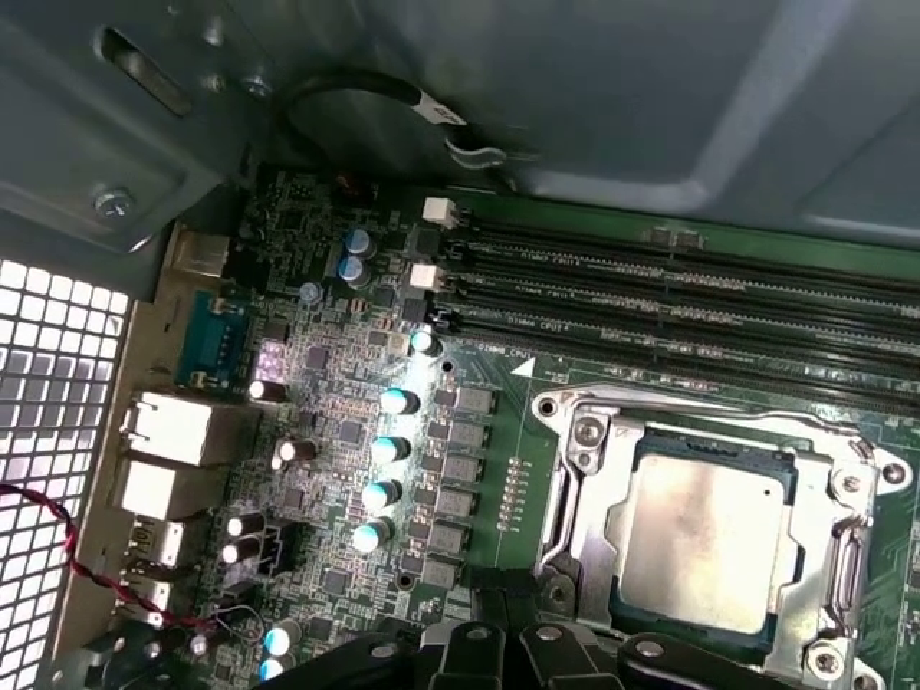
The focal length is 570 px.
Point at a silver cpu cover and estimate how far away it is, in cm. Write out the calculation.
Pixel: (705, 516)
Edges: (547, 512), (866, 558)
Size in pixels = √((866 − 547)² + (558 − 512)²) = 322 px
Real size ≈ 8.3 cm
Depth = focal length × real size ÷ size in pixels = 570 × 8.3 ÷ 322 = 14.7 cm
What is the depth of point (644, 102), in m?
0.125
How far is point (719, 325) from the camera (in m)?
0.163
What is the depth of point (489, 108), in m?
0.140
